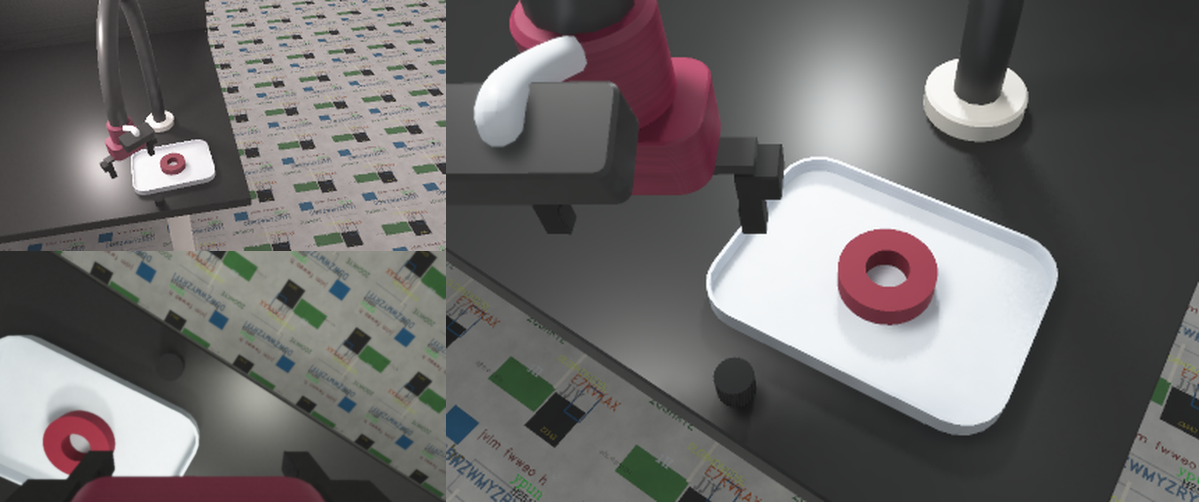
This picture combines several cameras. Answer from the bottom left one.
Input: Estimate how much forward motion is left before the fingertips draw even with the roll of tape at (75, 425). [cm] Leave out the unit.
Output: 12.0
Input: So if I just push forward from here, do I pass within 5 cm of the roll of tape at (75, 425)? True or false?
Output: False
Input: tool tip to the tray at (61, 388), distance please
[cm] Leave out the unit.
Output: 20.2
